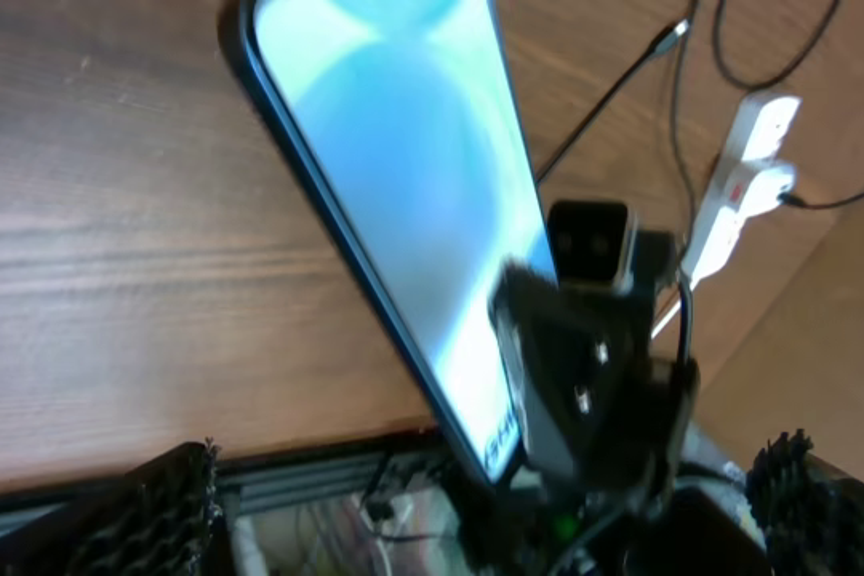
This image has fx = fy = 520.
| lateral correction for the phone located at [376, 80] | left |
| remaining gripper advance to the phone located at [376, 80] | 1.7in |
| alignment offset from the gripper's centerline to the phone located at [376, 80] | left: 0.7in; up: 2.5in |
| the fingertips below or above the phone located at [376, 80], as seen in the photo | below |
